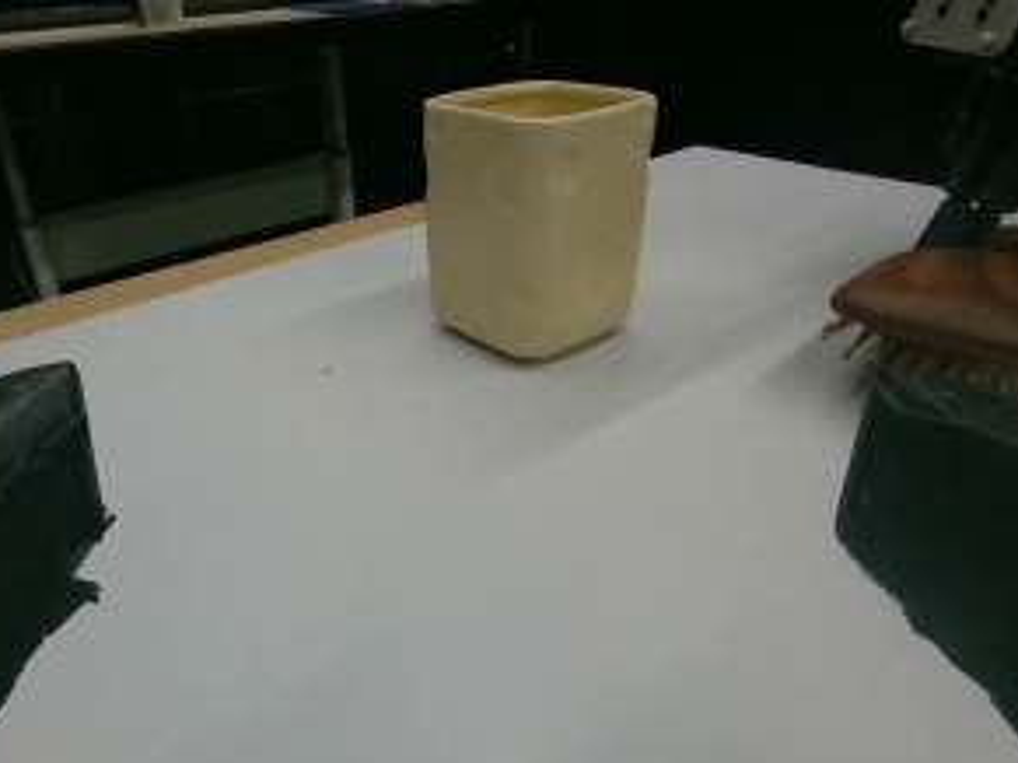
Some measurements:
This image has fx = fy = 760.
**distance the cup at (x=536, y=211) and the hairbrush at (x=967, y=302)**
0.172 m

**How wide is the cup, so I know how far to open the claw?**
0.096 m

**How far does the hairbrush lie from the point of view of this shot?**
0.295 m

